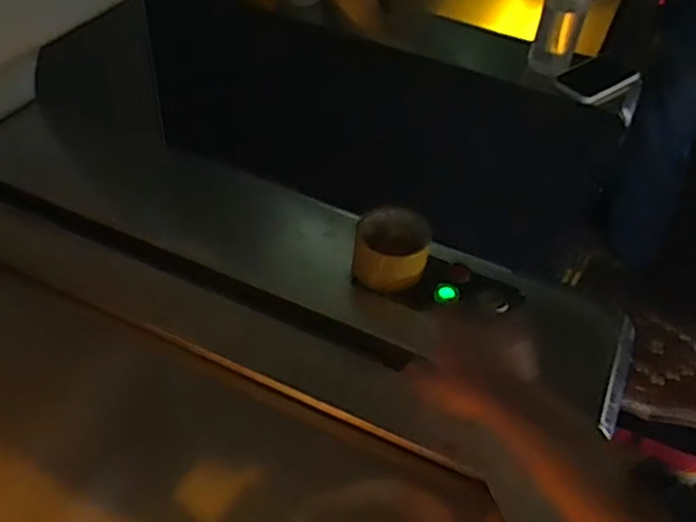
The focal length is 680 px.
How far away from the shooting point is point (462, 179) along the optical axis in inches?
56.15

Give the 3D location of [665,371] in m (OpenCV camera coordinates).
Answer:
(0.654, 0.228, 1.385)

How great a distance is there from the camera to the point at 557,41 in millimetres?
1107

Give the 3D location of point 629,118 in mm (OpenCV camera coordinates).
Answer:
(466, -234, 1114)

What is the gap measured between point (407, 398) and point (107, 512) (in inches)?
19.70

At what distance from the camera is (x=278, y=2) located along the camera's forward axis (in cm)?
129.1

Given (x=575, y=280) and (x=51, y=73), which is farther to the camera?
(x=575, y=280)

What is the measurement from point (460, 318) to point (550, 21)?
0.655 meters

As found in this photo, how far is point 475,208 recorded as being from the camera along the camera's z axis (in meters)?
1.448

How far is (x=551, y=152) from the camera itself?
1256 millimetres

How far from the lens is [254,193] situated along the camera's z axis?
1507 mm

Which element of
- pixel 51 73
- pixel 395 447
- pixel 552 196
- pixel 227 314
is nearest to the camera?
pixel 395 447

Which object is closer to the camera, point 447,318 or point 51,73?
point 447,318

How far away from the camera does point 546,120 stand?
4.010 feet

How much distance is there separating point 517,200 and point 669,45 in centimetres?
68.1

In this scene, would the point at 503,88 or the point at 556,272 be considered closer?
the point at 503,88

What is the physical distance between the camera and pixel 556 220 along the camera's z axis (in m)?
1.341

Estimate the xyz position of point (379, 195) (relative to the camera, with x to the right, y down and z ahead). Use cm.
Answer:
(7.6, -14.8, 154.1)

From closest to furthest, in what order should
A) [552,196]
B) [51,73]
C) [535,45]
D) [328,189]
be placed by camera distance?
[51,73], [535,45], [552,196], [328,189]

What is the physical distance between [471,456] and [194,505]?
1.268ft

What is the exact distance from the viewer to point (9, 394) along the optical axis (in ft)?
2.986

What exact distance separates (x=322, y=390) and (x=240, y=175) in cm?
85.0

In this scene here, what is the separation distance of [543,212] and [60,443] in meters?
0.956
